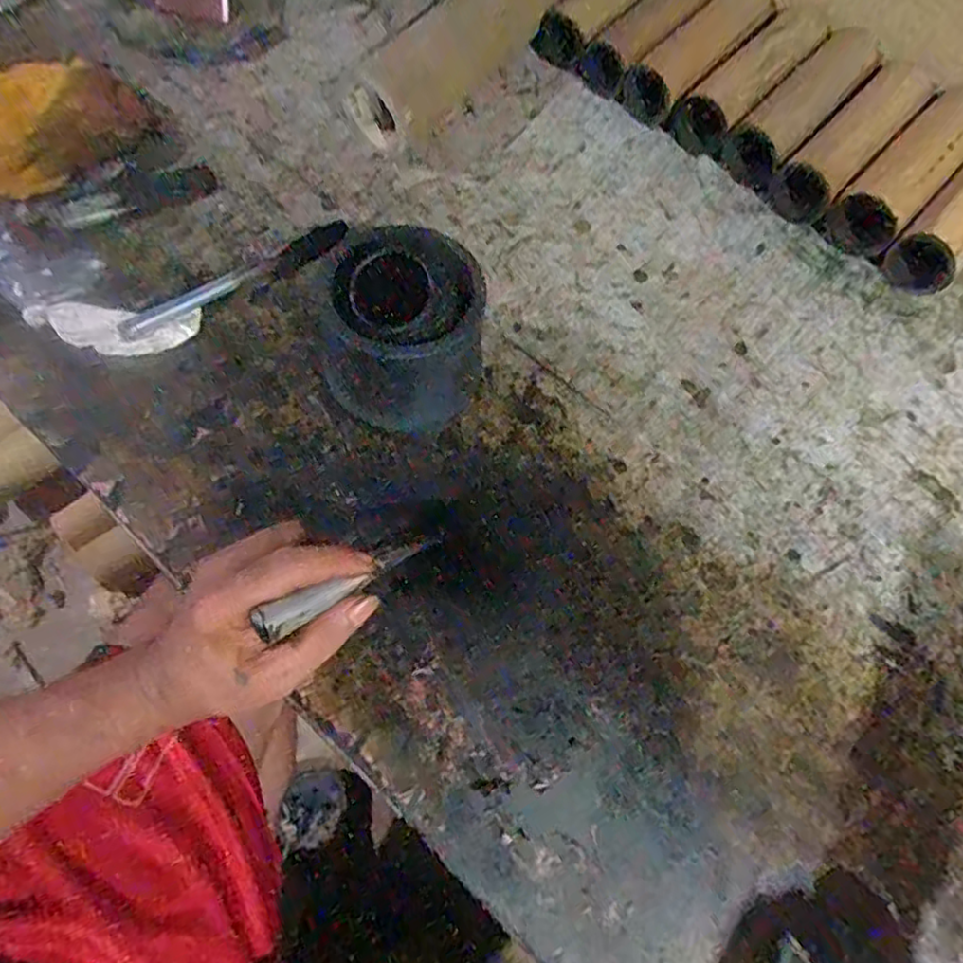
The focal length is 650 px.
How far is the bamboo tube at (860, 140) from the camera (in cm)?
56.4
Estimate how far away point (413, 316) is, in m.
0.40
